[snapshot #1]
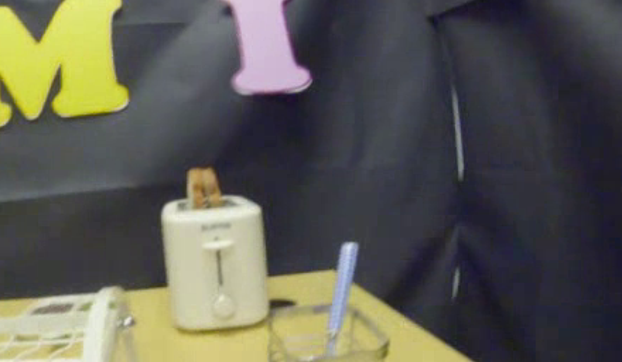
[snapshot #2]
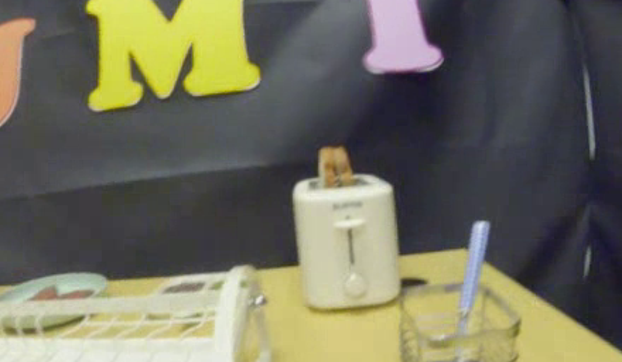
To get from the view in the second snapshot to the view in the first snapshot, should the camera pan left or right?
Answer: Right.
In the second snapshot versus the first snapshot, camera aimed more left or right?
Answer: Left.
